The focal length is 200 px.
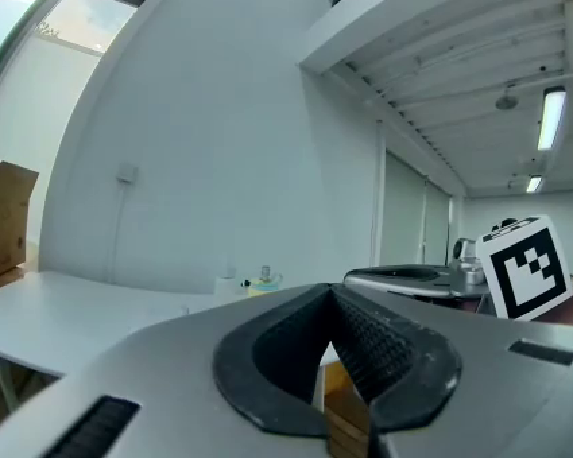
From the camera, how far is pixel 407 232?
2.754 meters

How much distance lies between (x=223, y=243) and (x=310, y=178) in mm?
743

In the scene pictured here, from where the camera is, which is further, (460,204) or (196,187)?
(460,204)

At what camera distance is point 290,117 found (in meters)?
1.293

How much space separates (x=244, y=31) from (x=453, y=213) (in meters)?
5.212

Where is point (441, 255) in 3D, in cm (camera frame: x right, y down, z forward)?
(332.5, 71.5, 372.0)

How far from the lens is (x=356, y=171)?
1.715 m

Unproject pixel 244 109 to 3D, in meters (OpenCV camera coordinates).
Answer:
(-0.279, -0.715, 1.116)

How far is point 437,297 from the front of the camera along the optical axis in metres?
0.146

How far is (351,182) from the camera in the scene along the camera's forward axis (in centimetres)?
167.6

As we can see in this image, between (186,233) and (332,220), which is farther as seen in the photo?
(332,220)

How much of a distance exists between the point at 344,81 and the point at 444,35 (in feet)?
3.059

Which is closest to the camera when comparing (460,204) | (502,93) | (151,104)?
(151,104)

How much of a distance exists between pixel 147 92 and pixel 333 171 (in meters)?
1.355

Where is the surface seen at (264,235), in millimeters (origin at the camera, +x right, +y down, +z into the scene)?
(-132, 38, 1273)

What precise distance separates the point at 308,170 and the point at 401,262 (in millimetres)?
2171

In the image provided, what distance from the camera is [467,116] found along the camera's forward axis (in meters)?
1.567

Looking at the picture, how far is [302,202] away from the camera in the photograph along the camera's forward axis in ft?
4.626

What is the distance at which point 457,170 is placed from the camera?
9.806 feet

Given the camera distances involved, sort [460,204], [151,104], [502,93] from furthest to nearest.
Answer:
[460,204], [502,93], [151,104]

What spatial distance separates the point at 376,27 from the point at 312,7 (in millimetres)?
1026

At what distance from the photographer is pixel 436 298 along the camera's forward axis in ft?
0.486

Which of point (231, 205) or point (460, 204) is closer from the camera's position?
point (231, 205)
